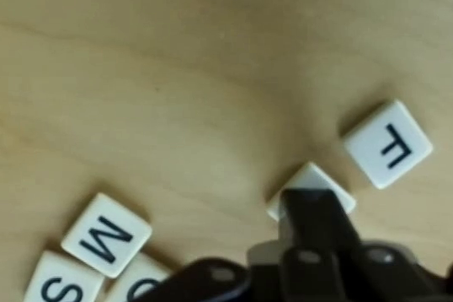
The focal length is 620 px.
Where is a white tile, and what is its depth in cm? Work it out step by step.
Position in the image: (109, 234)
Opposite edges: (87, 263), (128, 209)
Size in the image = √((128 − 87)² + (263 − 209)²) = 68 px
Physical size ≈ 1.9 cm
Depth = focal length × physical size ÷ size in the image = 620 × 1.9 ÷ 68 = 17.3 cm
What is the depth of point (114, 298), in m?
0.17
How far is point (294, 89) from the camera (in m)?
0.16
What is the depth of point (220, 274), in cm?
11.9
